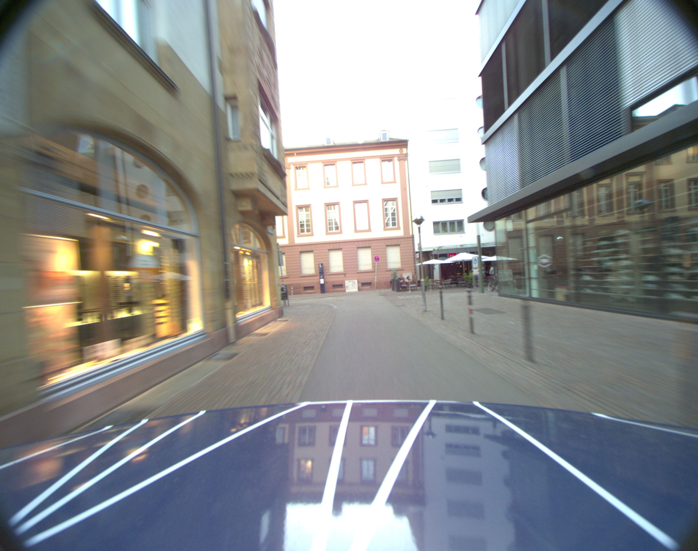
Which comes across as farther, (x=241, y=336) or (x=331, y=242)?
(x=331, y=242)

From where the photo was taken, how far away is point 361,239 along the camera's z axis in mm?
22892

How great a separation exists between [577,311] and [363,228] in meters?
17.6

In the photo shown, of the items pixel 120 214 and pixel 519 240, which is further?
pixel 519 240

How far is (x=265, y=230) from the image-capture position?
8759mm

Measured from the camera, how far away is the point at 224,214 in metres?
6.03

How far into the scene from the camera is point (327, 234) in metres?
23.0

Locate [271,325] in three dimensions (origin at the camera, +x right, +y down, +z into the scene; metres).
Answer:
(-2.78, 1.65, 8.61)

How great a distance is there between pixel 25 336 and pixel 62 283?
3.63ft

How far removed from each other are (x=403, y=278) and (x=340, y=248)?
6.82m

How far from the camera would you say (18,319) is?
230cm

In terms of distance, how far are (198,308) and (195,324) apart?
368 millimetres

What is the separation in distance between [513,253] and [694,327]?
65.5 feet

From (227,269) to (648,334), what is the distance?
30.8 feet

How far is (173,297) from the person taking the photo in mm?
4843

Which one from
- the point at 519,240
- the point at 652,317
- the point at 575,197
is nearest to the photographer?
the point at 652,317

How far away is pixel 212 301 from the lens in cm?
531

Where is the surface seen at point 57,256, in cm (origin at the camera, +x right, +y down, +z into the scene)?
(-369, -27, 309)

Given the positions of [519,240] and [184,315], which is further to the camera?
[519,240]

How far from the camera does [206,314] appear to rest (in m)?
5.17

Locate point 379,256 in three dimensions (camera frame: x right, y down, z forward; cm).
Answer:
(275, -202, 2295)

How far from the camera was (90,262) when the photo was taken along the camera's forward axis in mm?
3410

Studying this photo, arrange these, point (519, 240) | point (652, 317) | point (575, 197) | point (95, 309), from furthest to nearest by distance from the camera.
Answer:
point (519, 240) > point (575, 197) > point (652, 317) > point (95, 309)
